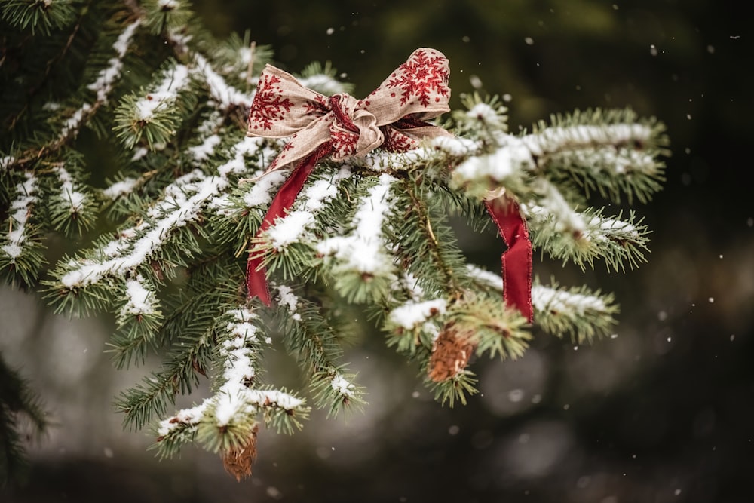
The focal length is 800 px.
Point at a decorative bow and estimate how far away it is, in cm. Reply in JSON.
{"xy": [344, 130], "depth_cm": 67.2}
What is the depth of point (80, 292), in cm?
64.0
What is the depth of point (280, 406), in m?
0.62
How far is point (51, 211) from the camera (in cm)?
76.4
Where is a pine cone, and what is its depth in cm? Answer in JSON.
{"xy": [450, 353], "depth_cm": 57.1}
